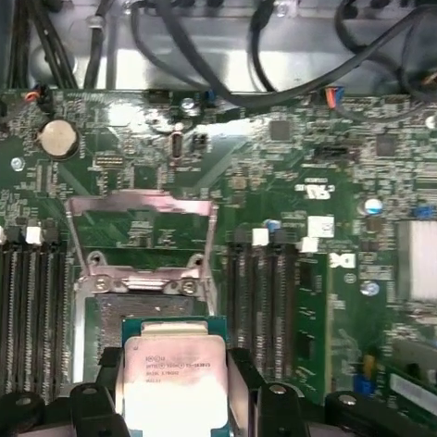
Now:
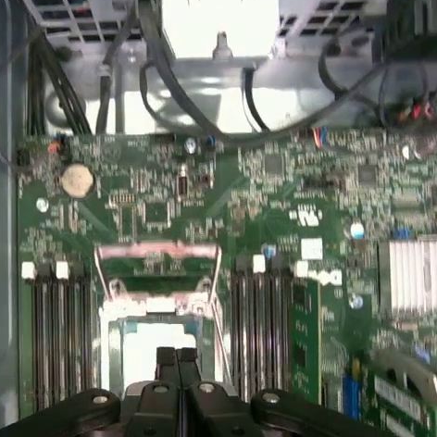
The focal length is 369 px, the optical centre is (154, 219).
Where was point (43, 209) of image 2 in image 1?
[19, 169]
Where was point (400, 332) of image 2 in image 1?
[420, 326]
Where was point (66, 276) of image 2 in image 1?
[37, 242]
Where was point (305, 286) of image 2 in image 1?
[313, 264]
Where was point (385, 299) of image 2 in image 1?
[403, 287]
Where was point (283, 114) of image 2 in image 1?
[293, 78]
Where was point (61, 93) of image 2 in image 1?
[47, 45]
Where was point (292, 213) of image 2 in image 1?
[299, 185]
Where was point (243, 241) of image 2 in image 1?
[242, 214]
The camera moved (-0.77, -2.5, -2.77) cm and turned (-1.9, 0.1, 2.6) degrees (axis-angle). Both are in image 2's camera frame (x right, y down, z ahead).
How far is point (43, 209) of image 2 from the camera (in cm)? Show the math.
Same point in image 1: (19, 169)
Lens distortion: small
Corrected for the turn = (19, 169) rotated by (1.9, -0.1, -2.6) degrees = (15, 163)
Shift in y = 163 − 209 = -46 px
Pixels from centre = 163 − 219 = -56 px
Depth = (focal length × move down − pixels from centre × move ahead) ÷ shift = (369 × (-2.5) − (-56) × (-2.77)) ÷ (-46) = (-922.5 − 155.12) ÷ (-46) = -1077.62 ÷ (-46) = 23.4 cm
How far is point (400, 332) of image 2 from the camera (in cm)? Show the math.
Same point in image 1: (420, 326)
Lens distortion: small
Corrected for the turn = (420, 326) rotated by (1.9, -0.1, -2.6) degrees = (421, 301)
Shift in y = 301 − 332 = -31 px
Pixels from centre = 301 − 219 = 82 px
Depth = (focal length × move down − pixels from centre × move ahead) ÷ shift = (369 × (-2.5) − 82 × (-2.77)) ÷ (-31) = (-922.5 − (-227.14)) ÷ (-31) = -695.36 ÷ (-31) = 22.4 cm
